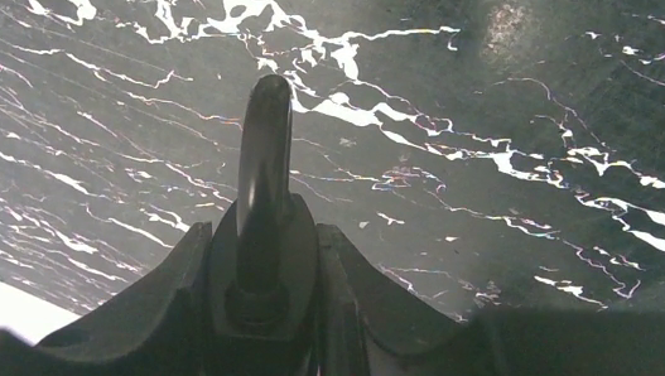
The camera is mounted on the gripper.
The depth at pixel (265,234) is 0.12 meters.
Along the camera's viewing axis, pixel (646,280) is 0.29 meters out.
The depth at pixel (116,247) is 0.47 meters.
Pixel (3,221) sits 0.51 meters from the camera.
When pixel (375,357) and pixel (449,41) are compared by distance to the camera, the closer is pixel (375,357).
Pixel (534,114) has a depth from the camera of 0.23 meters.
Taking depth into account, pixel (534,114) and pixel (3,221) are 0.50 meters apart.
